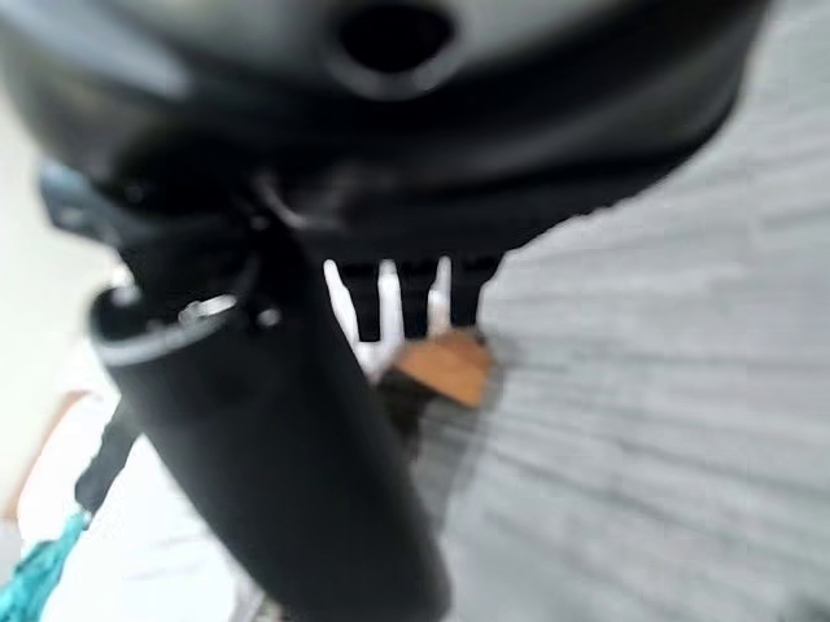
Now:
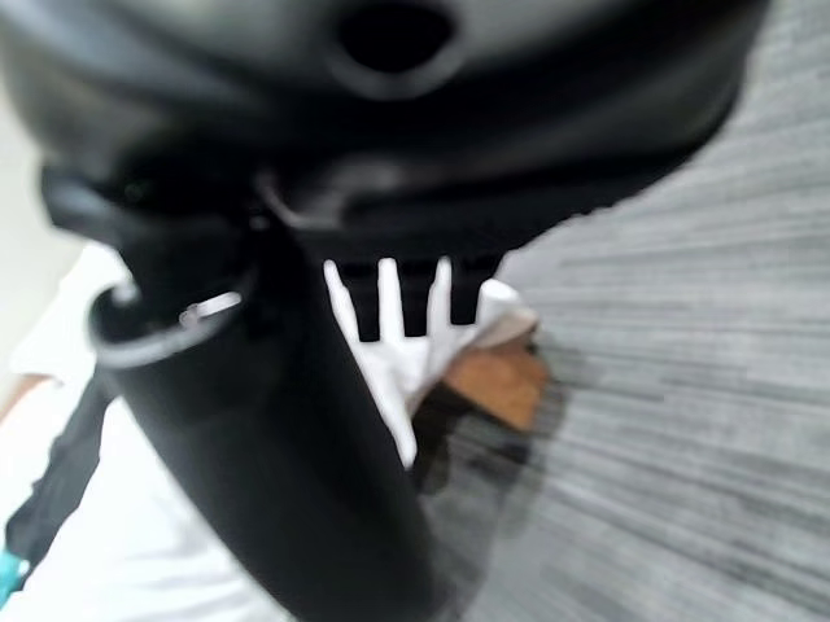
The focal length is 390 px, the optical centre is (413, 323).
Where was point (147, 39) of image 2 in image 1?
on the gripper
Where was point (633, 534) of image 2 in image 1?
[548, 477]
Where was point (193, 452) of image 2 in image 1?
on the gripper
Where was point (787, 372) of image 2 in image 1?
[653, 340]
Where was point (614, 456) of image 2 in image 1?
[537, 419]
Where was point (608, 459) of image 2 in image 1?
[533, 421]
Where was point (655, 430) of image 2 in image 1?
[566, 395]
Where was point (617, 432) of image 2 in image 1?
[540, 399]
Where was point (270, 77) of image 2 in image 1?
on the gripper
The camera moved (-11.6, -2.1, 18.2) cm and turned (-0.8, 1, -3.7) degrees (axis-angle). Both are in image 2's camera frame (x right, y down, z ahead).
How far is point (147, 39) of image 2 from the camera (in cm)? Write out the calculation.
Match in image 1: it moves with the camera, so can't triangulate
Estimated depth ~ 4.3 cm
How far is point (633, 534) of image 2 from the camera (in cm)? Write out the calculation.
Match in image 1: (548, 477)
Lens distortion: small
Without the rotation = (548, 477) rotated by (0.8, -1, 3.7) degrees = (530, 478)
Shift in x = 530 - 633 = -103 px
Pixels from centre = 530 - 413 = 117 px
Depth = (focal length * move right - pixels from centre * move ahead) / shift = (390 * (-11.6) - 117 * 18.2) / (-103) = (-4524 - 2129.4) / (-103) = -6653.4 / (-103) = 64.6 cm
